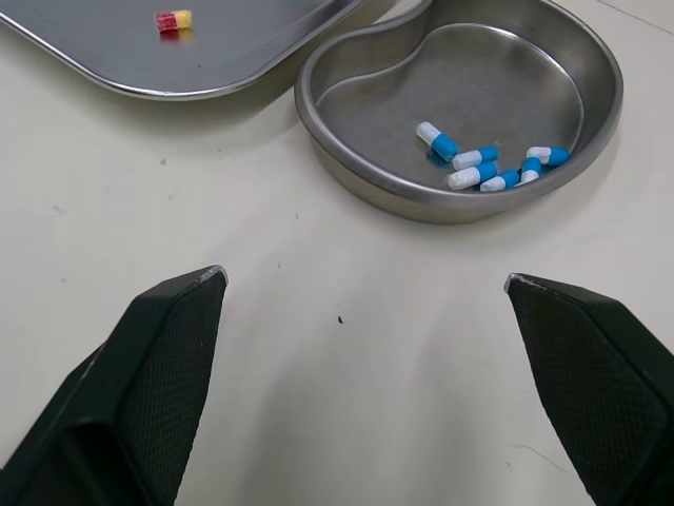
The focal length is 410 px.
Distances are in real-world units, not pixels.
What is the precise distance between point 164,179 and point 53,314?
2.37 inches

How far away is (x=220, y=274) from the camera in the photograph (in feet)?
0.332

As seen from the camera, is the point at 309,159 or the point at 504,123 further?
the point at 504,123

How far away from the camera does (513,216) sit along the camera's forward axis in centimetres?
16.7

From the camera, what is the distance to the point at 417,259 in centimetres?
15.2

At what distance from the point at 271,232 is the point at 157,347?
0.292 feet

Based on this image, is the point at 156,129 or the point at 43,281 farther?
the point at 156,129

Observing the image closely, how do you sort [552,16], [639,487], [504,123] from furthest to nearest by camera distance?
[552,16] > [504,123] > [639,487]

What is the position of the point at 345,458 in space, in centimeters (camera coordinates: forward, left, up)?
(11.7, -0.3, -5.7)

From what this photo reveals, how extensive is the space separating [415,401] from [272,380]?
45mm

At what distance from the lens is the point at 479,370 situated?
134 millimetres

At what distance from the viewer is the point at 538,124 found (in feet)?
0.663

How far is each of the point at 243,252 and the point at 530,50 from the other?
204 mm

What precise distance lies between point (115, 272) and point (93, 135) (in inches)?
2.51

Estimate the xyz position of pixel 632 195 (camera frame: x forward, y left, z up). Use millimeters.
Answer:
(182, -135, 28)

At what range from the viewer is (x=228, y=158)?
0.165m

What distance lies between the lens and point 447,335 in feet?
0.455

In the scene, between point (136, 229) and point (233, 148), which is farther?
point (233, 148)

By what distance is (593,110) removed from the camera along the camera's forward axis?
0.193 meters

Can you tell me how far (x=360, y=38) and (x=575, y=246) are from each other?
0.130 m

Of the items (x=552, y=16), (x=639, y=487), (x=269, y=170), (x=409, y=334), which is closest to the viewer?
(x=639, y=487)

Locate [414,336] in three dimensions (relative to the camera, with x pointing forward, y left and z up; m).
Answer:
(0.137, -0.027, -0.027)

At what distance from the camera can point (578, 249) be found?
162 millimetres
